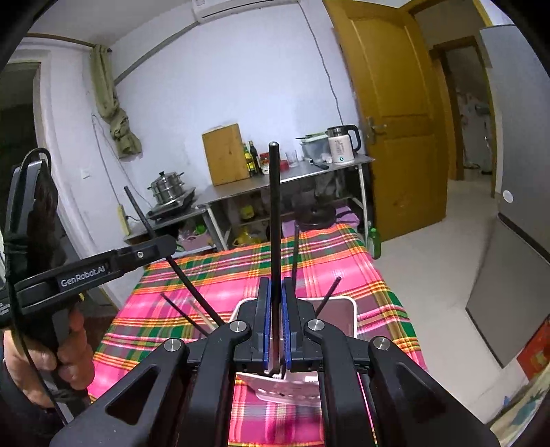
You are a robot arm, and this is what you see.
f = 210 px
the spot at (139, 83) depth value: 1.21 m.
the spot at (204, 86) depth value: 1.32 m.
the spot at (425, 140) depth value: 1.20 m.
